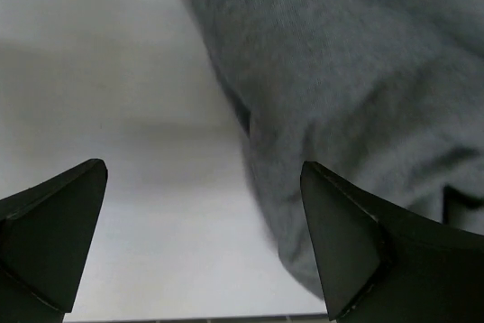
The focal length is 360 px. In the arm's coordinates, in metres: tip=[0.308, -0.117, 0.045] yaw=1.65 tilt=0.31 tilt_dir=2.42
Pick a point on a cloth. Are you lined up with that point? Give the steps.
Cloth: pixel (356, 23)
Spot straight below the gripper: (190, 124)
Error right in the image ≈ 0.075 m
Error up in the image ≈ 0.045 m
Image right, in the arm's axes = (cos(yaw), sin(yaw)) = (cos(1.65), sin(1.65)) = (-0.079, 0.997)
Image up, in the arm's axes = (-sin(yaw), cos(yaw)) = (-0.997, -0.079)
Move = error right × image right + error up × image up = 0.075 × (-0.079, 0.997) + 0.045 × (-0.997, -0.079) = (-0.051, 0.071) m
Goal = tip + move = (0.308, -0.117) + (-0.051, 0.071) = (0.257, -0.046) m
Length of the move = √((-0.051)² + 0.071²) = 0.087 m
Lined up (within 0.02 m)? 0.087 ≥ 0.02, so no
